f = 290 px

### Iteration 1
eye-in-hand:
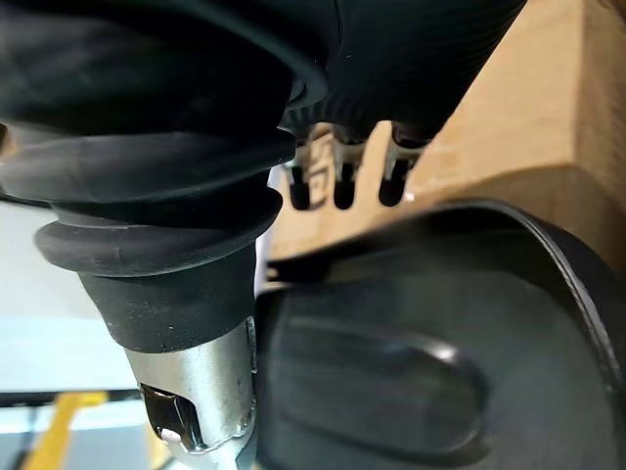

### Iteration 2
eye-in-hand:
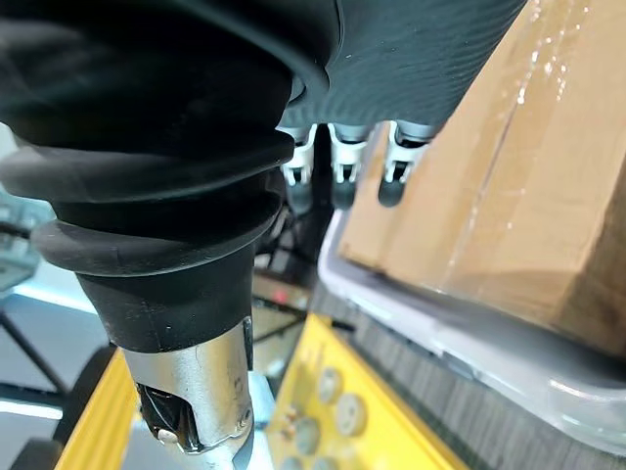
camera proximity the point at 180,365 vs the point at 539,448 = The point at 180,365.
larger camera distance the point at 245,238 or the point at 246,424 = The point at 246,424.
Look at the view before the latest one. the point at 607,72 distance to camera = 139 millimetres.
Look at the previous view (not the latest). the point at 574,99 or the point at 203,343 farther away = The point at 574,99.
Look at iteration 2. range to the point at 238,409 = 79 millimetres.
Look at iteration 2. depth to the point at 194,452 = 73 millimetres.
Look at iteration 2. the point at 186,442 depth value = 71 millimetres.
